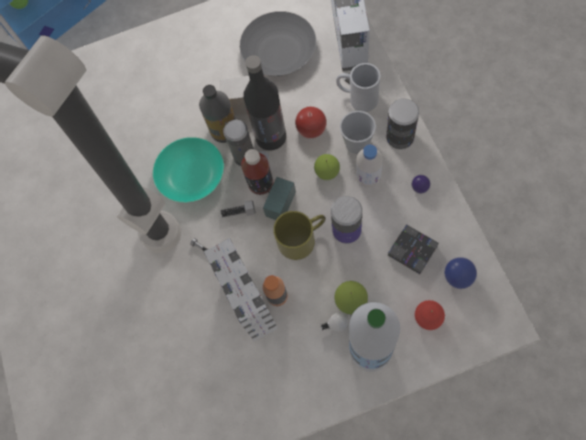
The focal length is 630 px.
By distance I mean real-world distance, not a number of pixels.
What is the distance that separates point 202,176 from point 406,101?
1.629 feet

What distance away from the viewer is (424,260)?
1336mm

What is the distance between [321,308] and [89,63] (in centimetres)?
88.4

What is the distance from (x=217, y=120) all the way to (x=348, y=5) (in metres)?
0.40

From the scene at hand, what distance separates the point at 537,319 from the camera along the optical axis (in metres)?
2.20

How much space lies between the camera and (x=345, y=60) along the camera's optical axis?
151.3 cm

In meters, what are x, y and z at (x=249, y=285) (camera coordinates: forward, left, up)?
(1.174, 0.081, -0.122)

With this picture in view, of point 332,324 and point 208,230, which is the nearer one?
point 332,324

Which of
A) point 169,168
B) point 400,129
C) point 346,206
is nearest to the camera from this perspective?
point 346,206

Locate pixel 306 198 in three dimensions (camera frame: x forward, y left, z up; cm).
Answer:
(143.9, -3.0, 4.9)

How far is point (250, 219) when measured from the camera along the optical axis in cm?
143.1

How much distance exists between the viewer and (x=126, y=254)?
142.6 centimetres

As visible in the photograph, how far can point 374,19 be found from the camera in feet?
8.91

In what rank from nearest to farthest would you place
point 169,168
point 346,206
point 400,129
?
point 346,206 → point 400,129 → point 169,168

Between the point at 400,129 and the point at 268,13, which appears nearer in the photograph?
the point at 400,129

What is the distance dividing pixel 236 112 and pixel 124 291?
19.64 inches

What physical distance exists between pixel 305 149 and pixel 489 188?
3.794ft

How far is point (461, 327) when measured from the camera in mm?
1304

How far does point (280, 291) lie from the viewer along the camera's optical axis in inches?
50.31

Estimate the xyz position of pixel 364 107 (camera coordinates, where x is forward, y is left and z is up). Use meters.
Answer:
(1.488, -0.170, 0.266)

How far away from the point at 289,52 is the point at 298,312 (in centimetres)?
66.3

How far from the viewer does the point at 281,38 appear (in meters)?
1.60

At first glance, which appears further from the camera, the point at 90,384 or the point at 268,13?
the point at 268,13
